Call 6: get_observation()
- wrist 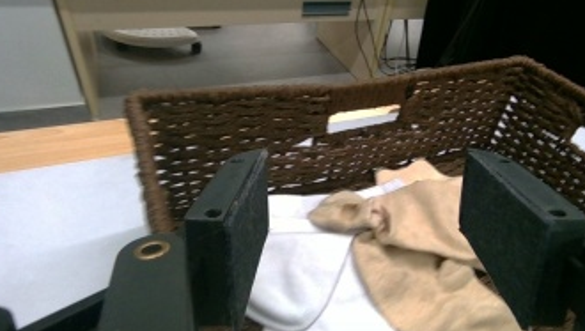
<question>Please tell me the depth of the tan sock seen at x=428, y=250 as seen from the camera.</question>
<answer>Approx. 28.8 cm</answer>
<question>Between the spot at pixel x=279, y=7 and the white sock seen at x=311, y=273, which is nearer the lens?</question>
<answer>The white sock seen at x=311, y=273</answer>
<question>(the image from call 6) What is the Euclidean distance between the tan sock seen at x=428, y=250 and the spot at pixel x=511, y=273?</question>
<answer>Approx. 22.3 cm</answer>
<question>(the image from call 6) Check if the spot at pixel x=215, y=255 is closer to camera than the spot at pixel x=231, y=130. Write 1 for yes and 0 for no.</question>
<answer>1</answer>
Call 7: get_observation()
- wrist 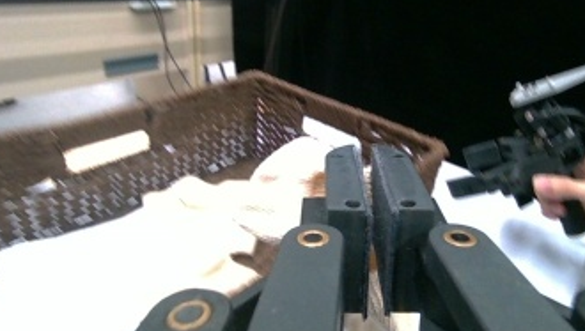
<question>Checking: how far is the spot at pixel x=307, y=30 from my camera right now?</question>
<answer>Approx. 167.2 cm</answer>
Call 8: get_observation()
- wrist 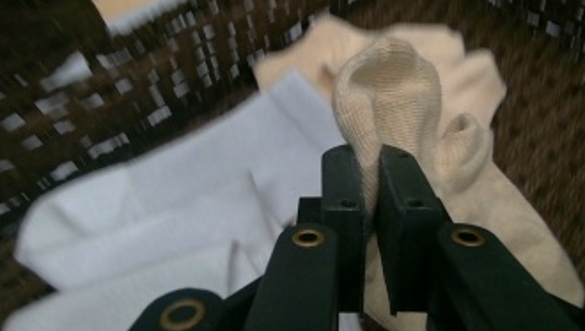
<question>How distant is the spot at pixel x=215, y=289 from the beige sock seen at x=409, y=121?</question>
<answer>Approx. 9.1 cm</answer>
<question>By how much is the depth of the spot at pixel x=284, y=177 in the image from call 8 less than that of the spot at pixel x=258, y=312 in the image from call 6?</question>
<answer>8.2 cm</answer>
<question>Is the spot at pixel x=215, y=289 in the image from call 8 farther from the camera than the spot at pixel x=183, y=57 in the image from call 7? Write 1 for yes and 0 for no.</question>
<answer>0</answer>
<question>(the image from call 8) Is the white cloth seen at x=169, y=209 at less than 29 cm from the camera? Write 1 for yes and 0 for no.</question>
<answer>1</answer>
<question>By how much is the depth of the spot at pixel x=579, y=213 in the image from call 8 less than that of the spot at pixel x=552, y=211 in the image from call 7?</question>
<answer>18.3 cm</answer>
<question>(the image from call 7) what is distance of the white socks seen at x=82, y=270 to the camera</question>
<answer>Approx. 31.5 cm</answer>
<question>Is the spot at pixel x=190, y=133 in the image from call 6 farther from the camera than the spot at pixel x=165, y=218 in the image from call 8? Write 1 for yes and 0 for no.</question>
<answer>1</answer>
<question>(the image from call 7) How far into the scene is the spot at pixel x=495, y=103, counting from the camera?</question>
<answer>Approx. 117.5 cm</answer>
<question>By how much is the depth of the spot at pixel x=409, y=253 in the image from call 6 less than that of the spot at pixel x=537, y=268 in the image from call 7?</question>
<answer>7.9 cm</answer>
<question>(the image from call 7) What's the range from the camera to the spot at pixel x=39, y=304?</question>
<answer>Approx. 29.3 cm</answer>
